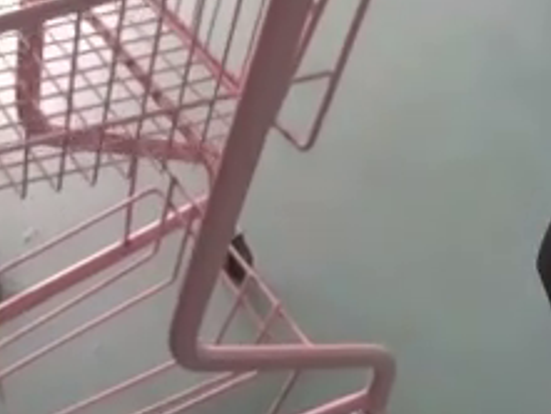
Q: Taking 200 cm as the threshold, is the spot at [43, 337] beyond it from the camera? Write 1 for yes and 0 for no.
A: 0
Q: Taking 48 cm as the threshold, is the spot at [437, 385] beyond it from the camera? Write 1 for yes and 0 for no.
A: 1
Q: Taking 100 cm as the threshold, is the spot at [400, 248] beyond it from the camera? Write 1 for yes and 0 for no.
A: 1
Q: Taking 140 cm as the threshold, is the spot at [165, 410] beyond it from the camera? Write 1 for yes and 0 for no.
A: 0
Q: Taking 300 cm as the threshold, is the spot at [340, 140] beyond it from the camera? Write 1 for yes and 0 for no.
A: 0
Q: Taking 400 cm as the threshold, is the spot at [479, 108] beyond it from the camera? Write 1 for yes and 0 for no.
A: 0
